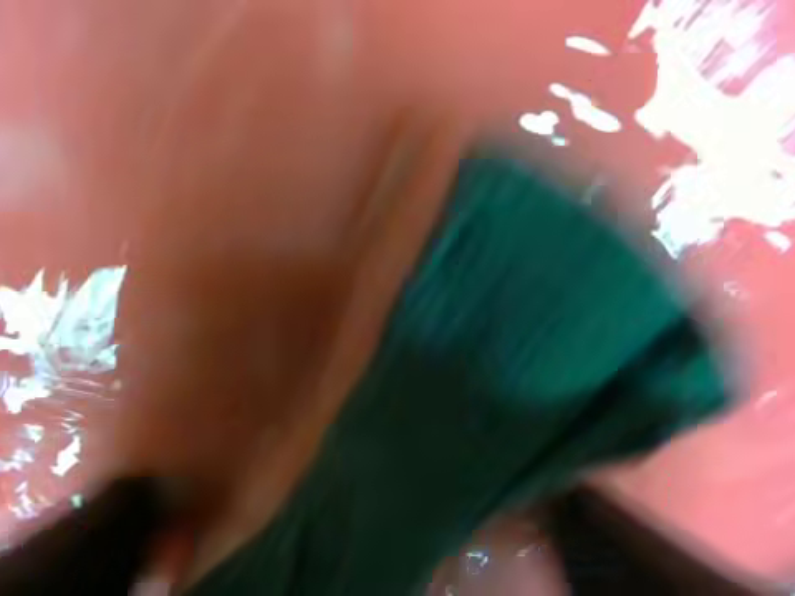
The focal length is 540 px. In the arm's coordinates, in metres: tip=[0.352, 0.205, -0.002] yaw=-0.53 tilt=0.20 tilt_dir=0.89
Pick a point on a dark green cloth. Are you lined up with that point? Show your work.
Dark green cloth: pixel (534, 331)
Spot straight below the gripper: (349, 490)
Error right in the image ≈ 0.027 m
Error up in the image ≈ 0.032 m
Image right, in the arm's axes = (cos(yaw), sin(yaw)) = (cos(-0.53), sin(-0.53)) = (0.863, -0.506)
Image up, in the arm's axes = (-sin(yaw), cos(yaw)) = (0.506, 0.863)
Move = error right * image right + error up * image up = 0.027 * (0.863, -0.506) + 0.032 * (0.506, 0.863) = (0.039, 0.014) m
New position = tip + move = (0.352, 0.205) + (0.039, 0.014) = (0.391, 0.219) m
Distance to move = sqrt(0.039^2 + 0.014^2) = 0.041 m
Lined up (within 0.02 m)? 0.041 >= 0.02, so no
